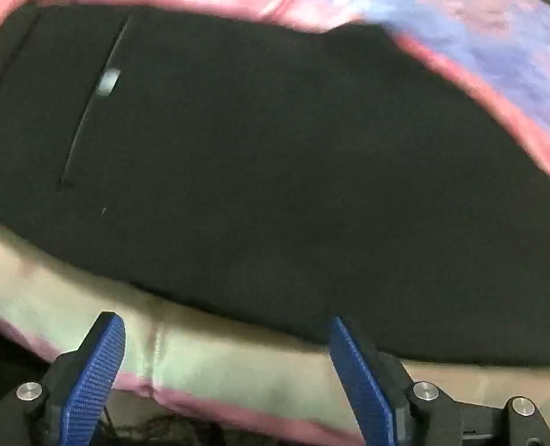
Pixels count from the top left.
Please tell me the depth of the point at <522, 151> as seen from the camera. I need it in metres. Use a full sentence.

Judging by eye, the point at <522, 151> is 0.294 metres from the camera.

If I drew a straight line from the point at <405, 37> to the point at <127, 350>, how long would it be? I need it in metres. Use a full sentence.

The Euclidean distance from the point at <405, 37> to the point at <127, 350> measures 0.385 metres.

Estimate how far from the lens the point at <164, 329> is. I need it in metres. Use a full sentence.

Relative to the camera, the point at <164, 329> sits at a depth of 0.177 metres.

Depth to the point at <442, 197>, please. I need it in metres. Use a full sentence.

Seen from the camera, the point at <442, 197> lies at a depth of 0.236 metres.

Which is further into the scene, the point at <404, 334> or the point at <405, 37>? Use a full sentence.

Checking the point at <404, 334> against the point at <405, 37>, the farther from the camera turns out to be the point at <405, 37>.

